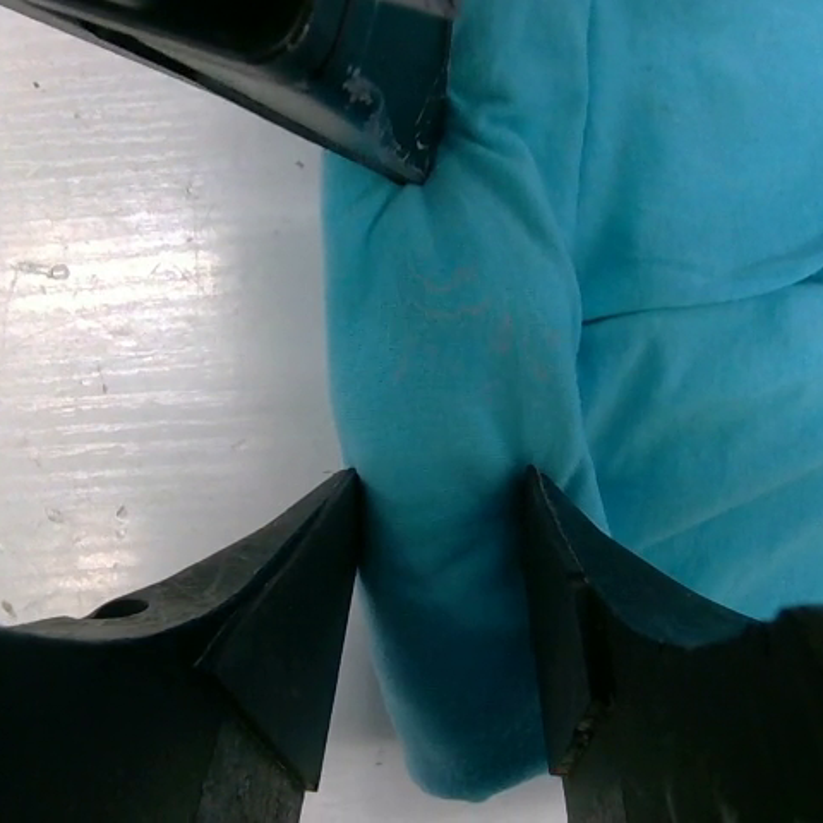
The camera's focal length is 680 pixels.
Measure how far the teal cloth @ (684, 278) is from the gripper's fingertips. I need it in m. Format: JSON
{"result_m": 0.072}
